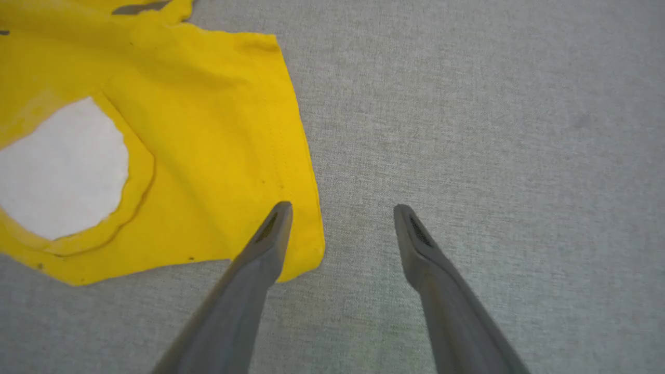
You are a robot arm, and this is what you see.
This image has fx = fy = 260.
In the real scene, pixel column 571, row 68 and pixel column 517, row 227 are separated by 0.12m, point to point.
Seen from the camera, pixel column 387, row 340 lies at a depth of 0.11m.
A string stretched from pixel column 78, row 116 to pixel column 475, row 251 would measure 0.22m.
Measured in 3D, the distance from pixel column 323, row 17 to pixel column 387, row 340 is 0.19m.
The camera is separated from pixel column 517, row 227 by 0.13m.
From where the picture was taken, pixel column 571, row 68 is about 0.16m away.
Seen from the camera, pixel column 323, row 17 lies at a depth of 0.16m.
